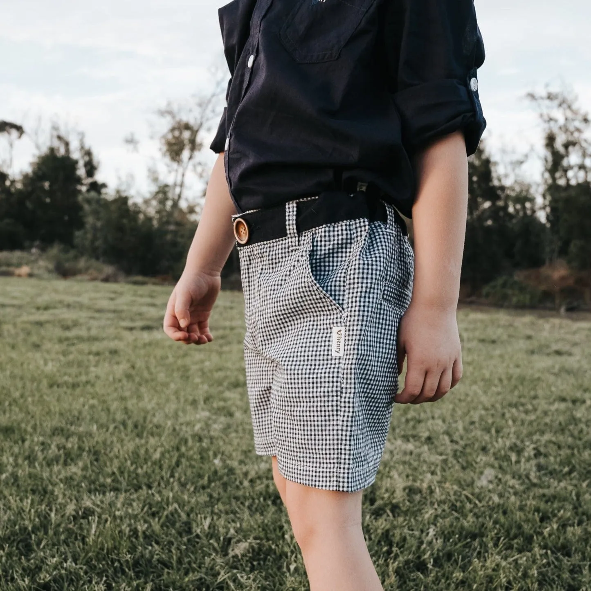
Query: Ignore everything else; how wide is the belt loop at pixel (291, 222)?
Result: 1.0 cm
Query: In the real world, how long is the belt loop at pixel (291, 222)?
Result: 4.8 cm
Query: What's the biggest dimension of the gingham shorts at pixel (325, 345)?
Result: 27.3 cm
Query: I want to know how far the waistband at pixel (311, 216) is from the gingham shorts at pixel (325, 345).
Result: 14.3 cm
